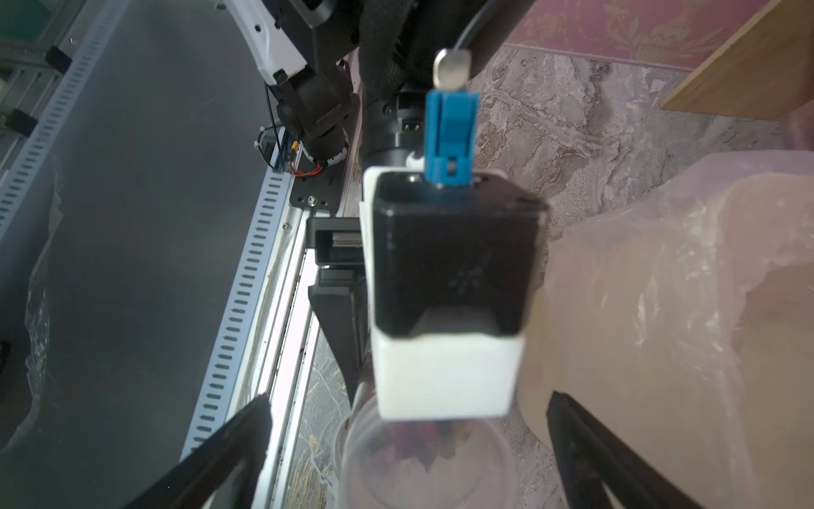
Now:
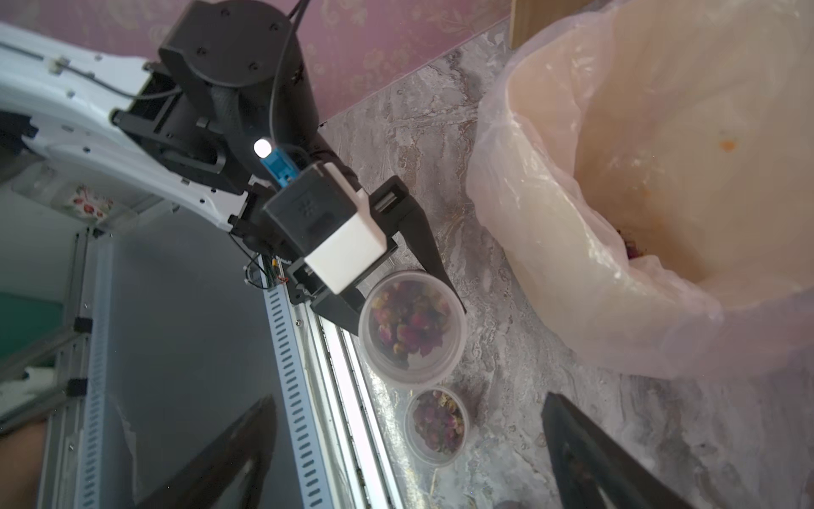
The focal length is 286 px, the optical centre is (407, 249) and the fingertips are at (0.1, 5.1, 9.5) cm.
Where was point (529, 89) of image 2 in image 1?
[742, 214]
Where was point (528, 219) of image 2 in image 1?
[636, 365]
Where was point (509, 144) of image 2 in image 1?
[687, 273]
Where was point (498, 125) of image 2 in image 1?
[678, 230]
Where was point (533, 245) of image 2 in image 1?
[613, 389]
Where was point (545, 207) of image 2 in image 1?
[681, 385]
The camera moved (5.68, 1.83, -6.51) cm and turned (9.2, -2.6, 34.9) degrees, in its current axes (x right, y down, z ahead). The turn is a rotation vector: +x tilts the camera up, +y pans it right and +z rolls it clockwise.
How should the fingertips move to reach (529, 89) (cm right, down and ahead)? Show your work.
In image 1: (742, 214)
Lens distortion: small
With the camera's turn undone = (742, 214) rotated by (-9.2, 2.6, -34.9) degrees = (684, 70)
Disparity in x = 684 - 529 = 155 px
Pixels from centre = 684 - 407 = 277 px
Depth = (focal length * move right - pixels from centre * move ahead) / disparity = (286 * 5.68 - 277 * (-6.51)) / 155 = (1624.48 - (-1803.27)) / 155 = 3427.75 / 155 = 22.1 cm
Right of the camera: about 9.4 cm
Down from the camera: about -11.6 cm
Offset = (right, down, depth) - fingertips = (9.4, -11.6, 22.1) - (0.1, 5.1, 9.5) = (9.3, -16.7, 12.6) cm
Would the fingertips close on that exact spot? no
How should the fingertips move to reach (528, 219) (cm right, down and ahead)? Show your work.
In image 1: (636, 365)
Lens distortion: small
With the camera's turn undone = (636, 365) rotated by (-9.2, 2.6, -34.9) degrees = (709, 251)
Disparity in x = 709 - 528 = 181 px
Pixels from centre = 709 - 407 = 302 px
Depth = (focal length * move right - pixels from centre * move ahead) / disparity = (286 * 5.68 - 302 * (-6.51)) / 181 = (1624.48 - (-1966.02)) / 181 = 3590.5 / 181 = 19.8 cm
Right of the camera: about 8.4 cm
Down from the camera: about -1.9 cm
Offset = (right, down, depth) - fingertips = (8.4, -1.9, 19.8) - (0.1, 5.1, 9.5) = (8.3, -7.0, 10.3) cm
Would the fingertips close on that exact spot? no
